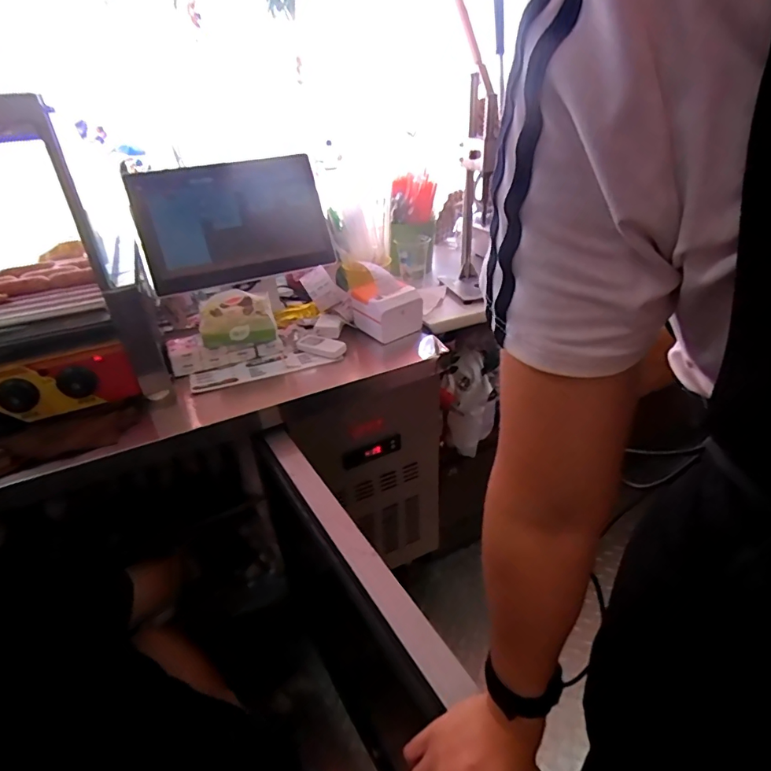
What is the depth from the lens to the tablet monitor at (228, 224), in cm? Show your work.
Edge pixels: (138, 236), (321, 203)
Physical size across the view ≈ 39.3 cm
Apparent size = sqrt((321 - 138)^2 + (236 - 203)^2) = 186 px
Focal length ≈ 470 px
Depth = focal length * physical size / apparent size = 470 * 39.3 / 186 = 99.3 cm
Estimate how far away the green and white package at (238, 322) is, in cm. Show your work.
Edge pixels: (199, 322), (275, 322)
Physical size across the view ≈ 14.8 cm
Apparent size = 275 - 199 = 76 px
Depth = focal length * physical size / apparent size = 470 * 14.8 / 76 = 91.5 cm
